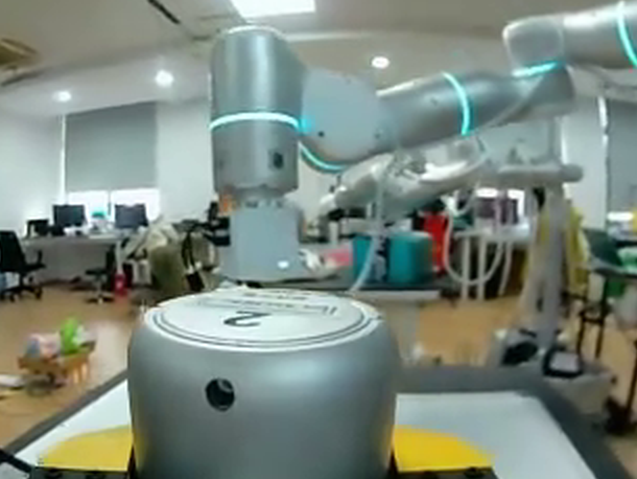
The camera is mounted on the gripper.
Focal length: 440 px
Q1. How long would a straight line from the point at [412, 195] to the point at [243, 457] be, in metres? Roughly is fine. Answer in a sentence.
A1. My estimate is 1.6 m.

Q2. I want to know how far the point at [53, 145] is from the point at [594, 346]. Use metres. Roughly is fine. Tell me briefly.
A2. 6.3 m

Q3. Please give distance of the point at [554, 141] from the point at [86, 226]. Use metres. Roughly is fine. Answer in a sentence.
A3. It comes to 5.1 m.

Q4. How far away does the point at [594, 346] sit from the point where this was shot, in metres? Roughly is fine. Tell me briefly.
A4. 2.5 m, roughly.

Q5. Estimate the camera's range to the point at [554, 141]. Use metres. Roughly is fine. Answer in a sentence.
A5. The camera is 1.9 m from the point at [554, 141].

